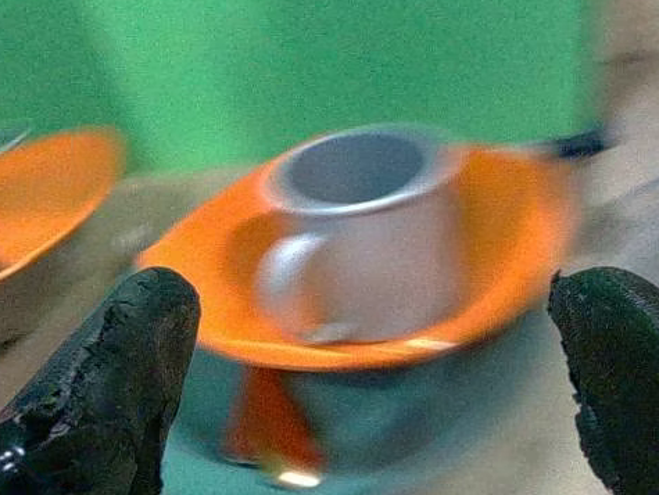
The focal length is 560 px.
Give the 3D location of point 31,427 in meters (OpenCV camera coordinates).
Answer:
(-0.032, 0.019, 0.061)

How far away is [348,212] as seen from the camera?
21.0 centimetres

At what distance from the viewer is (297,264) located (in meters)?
0.22

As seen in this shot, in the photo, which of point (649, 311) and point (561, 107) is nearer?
point (649, 311)

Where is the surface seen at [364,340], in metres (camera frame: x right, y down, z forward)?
(0.014, 0.039, 0.234)

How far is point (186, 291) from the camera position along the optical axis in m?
0.10

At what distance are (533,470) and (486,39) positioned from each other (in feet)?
0.94

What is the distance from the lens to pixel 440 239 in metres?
0.23

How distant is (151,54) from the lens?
1.482 feet

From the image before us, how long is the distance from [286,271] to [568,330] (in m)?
0.14

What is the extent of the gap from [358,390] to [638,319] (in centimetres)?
16.1

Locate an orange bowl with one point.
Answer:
(502, 261)

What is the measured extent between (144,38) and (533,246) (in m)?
0.36

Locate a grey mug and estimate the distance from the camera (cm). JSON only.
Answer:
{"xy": [358, 232], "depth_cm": 21.3}

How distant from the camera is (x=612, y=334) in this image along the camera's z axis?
0.267ft

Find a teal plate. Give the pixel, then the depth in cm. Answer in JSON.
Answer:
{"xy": [422, 441], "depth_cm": 20.1}

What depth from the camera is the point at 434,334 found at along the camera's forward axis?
190 mm

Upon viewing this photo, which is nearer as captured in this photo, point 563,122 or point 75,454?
point 75,454

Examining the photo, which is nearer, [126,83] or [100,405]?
[100,405]

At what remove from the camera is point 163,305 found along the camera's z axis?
0.09 metres
